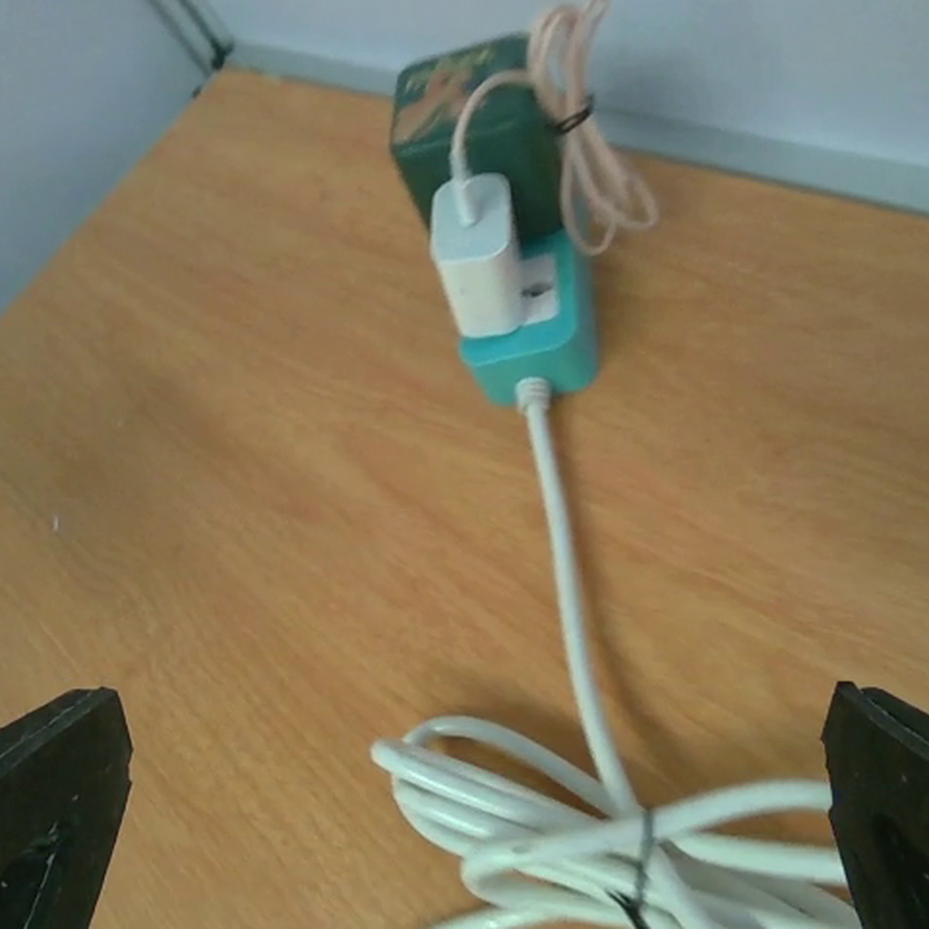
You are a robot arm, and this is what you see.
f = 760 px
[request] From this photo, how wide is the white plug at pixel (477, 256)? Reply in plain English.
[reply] Around 2.8 centimetres, I'd say.
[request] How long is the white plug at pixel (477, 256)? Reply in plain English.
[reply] Estimated 5.8 centimetres.
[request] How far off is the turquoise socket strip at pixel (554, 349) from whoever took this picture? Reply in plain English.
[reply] Close to 28.6 centimetres.
